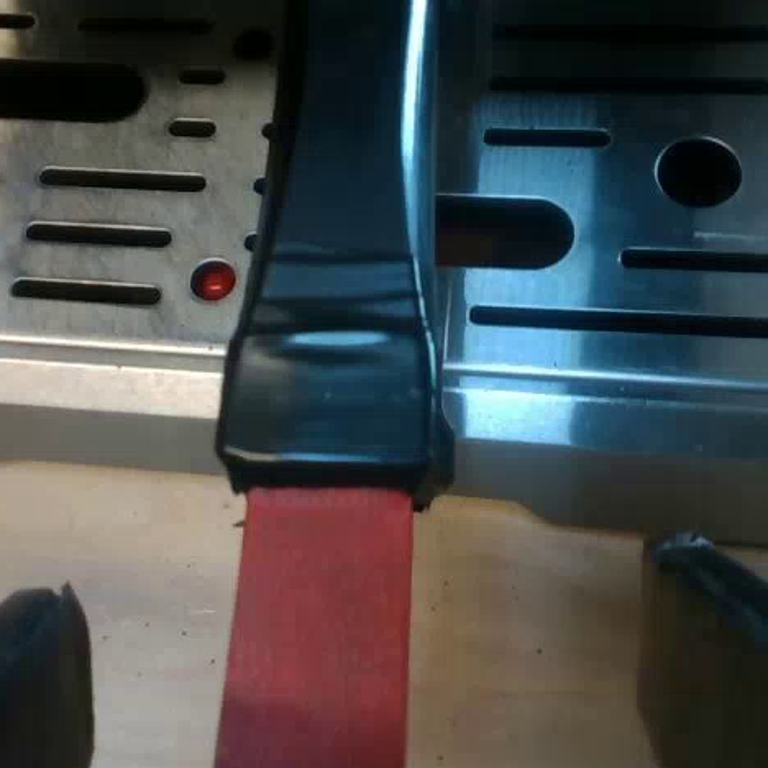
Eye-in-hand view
How broad is the small red float near [214, 281]? Tell me briefly.
Answer: The small red float near [214, 281]: about 0.011 m.
how far the small red float near [214, 281] from the handle near [330, 327]
Answer in a sentence.
Answer: I get 0.128 m.
What's the depth to the handle near [330, 327]? Tell me briefly.
Answer: About 0.117 m.
i need the depth for the small red float near [214, 281]
Answer in a sentence.
Answer: I'd estimate 0.240 m.
